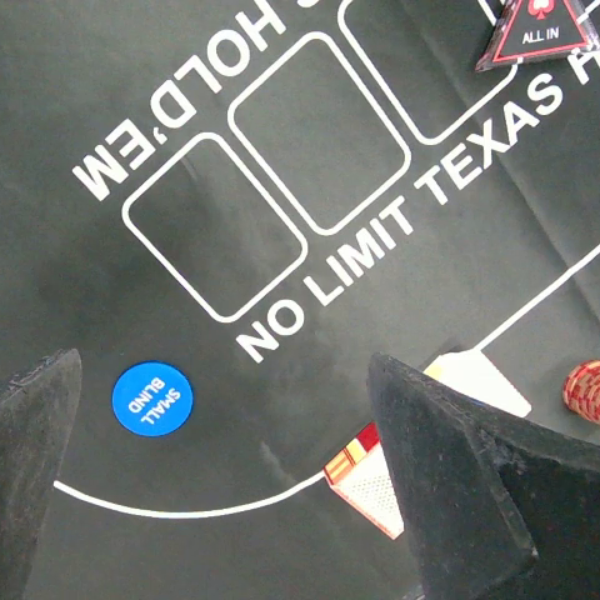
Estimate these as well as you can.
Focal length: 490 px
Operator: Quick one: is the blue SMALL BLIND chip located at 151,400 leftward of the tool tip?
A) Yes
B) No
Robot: A)
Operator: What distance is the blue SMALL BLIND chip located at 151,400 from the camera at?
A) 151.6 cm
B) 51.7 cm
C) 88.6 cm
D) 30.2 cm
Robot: D)
